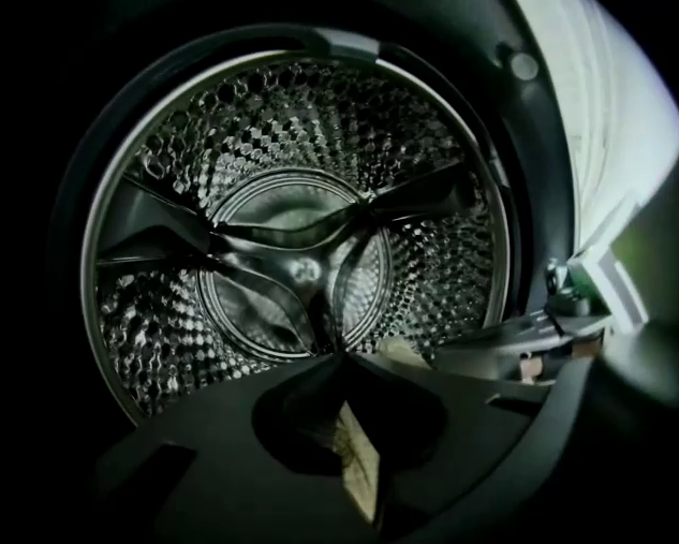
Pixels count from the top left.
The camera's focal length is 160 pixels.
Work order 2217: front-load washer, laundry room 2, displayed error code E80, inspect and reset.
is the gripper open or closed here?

Can't tell for sure, the jaws aren't clear in the dark foreground.

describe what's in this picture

A dim wide-angle view into a washing machine's shiny metal interior, with dark parts in the foreground and a bright white surface at the upper right.

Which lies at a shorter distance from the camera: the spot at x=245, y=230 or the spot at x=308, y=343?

spot at x=245, y=230

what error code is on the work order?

The error code is E80.

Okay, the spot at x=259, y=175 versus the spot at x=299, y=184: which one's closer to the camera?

spot at x=259, y=175

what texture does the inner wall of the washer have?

It has a shiny, dimpled honeycomb-like pattern.

